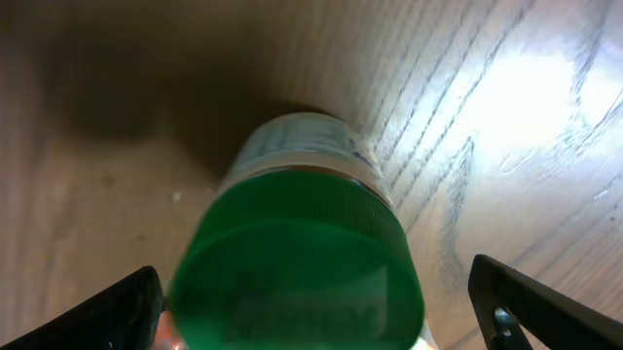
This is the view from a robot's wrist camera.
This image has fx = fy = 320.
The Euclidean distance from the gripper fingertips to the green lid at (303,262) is 0.03m.
